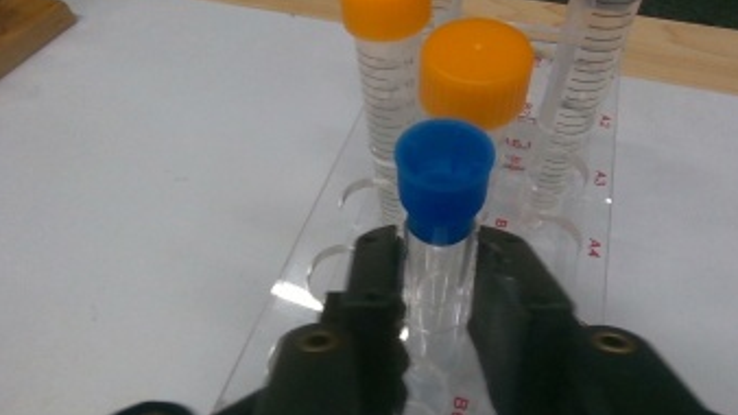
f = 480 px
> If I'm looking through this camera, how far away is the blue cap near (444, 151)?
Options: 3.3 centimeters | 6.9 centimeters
6.9 centimeters
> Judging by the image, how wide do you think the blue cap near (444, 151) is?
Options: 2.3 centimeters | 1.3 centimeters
1.3 centimeters
